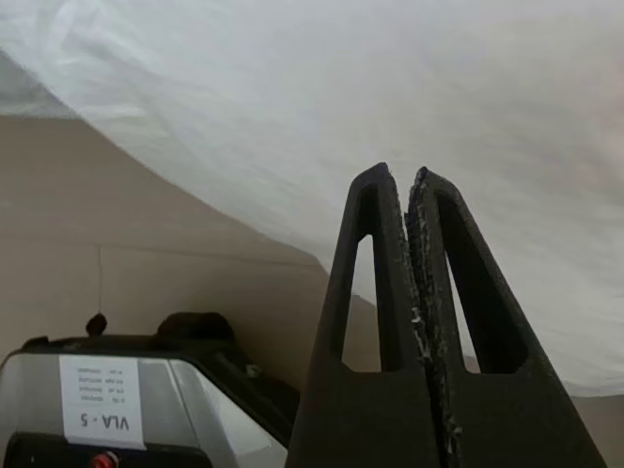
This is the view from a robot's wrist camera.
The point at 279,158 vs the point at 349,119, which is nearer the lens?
point at 349,119
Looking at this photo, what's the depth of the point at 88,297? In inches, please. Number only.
39
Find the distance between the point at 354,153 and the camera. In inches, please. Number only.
10
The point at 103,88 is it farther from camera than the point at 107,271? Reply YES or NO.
NO
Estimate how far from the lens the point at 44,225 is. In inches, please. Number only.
40
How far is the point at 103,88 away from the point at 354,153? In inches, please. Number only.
5
